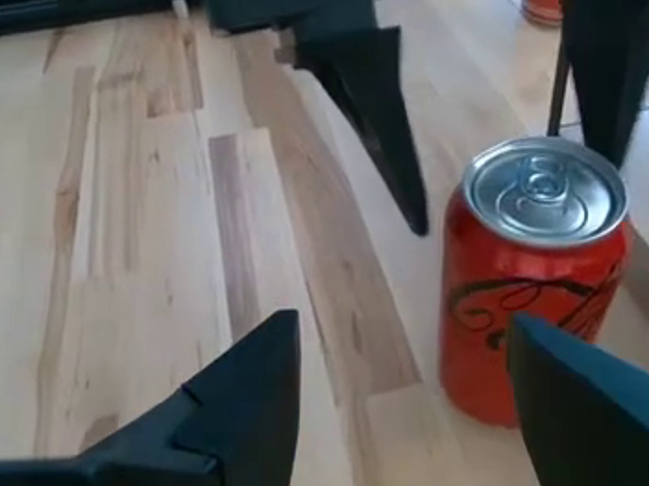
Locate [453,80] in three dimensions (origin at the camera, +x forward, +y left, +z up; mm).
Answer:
(467, -103, 129)

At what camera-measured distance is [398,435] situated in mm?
274

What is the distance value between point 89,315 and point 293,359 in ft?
0.922

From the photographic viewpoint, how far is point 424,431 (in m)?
0.274

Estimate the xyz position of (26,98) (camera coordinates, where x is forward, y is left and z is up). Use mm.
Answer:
(498, 240, 117)

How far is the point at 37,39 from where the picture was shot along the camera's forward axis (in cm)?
56.7

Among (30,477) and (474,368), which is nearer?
(30,477)

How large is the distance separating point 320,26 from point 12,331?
26.1cm

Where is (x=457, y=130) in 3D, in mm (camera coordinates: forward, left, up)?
(424, -96, 81)

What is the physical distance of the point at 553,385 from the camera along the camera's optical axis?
8.4 cm

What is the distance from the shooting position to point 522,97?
0.445 metres

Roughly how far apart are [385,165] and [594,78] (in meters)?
0.089

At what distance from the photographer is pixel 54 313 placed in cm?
34.2

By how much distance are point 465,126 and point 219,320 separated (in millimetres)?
225

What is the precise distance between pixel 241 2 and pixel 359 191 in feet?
0.766

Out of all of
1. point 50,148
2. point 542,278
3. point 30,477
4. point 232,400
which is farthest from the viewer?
point 50,148

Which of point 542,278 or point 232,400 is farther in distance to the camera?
point 542,278

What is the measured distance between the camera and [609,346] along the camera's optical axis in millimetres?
294

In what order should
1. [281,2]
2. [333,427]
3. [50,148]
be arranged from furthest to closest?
[50,148], [333,427], [281,2]

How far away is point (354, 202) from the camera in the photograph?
1.252ft

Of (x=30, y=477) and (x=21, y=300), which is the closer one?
(x=30, y=477)

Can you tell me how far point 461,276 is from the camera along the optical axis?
215 mm

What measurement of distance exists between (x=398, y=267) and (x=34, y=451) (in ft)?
0.668
